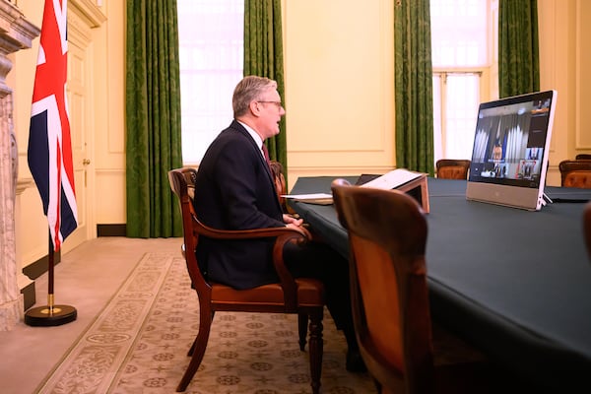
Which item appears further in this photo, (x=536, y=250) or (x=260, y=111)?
(x=260, y=111)

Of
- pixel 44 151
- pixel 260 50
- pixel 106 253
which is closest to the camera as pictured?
pixel 44 151

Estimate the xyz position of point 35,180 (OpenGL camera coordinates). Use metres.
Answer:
(-1.60, 0.10, -3.70)

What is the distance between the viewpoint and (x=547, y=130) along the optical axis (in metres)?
2.10

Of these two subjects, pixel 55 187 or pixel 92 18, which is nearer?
pixel 55 187

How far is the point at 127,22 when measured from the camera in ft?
24.1

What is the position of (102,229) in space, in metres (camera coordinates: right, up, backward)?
(-2.43, -0.42, -7.55)

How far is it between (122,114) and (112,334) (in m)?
4.62

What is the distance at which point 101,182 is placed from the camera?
24.8ft

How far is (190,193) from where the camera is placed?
283 cm

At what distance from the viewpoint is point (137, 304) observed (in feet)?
13.6

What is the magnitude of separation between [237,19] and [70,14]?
6.89 ft

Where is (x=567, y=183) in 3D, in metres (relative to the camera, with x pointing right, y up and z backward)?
(1.77, 0.09, -3.88)

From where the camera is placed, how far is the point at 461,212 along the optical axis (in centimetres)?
219

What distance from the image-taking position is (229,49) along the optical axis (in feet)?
25.2

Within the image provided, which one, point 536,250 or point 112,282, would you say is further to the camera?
point 112,282

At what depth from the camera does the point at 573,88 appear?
7848 mm

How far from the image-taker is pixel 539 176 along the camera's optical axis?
2145 millimetres

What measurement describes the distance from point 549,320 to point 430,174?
23.1ft

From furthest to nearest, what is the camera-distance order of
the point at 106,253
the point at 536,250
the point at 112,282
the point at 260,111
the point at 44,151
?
the point at 106,253 → the point at 112,282 → the point at 44,151 → the point at 260,111 → the point at 536,250

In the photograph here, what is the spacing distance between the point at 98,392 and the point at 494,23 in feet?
23.5

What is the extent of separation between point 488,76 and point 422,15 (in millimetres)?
1314

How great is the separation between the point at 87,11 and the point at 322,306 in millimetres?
5474
